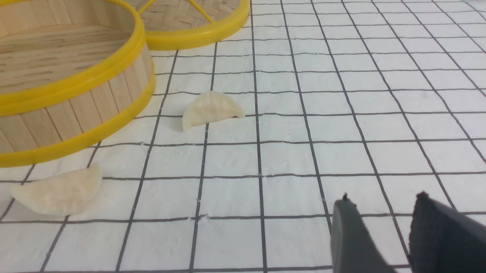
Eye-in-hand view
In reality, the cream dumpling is 3.0 cm wide.
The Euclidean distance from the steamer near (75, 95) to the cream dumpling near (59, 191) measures 7.9 cm.
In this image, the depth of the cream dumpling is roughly 24.9 cm.
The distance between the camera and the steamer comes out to 27.7 cm.
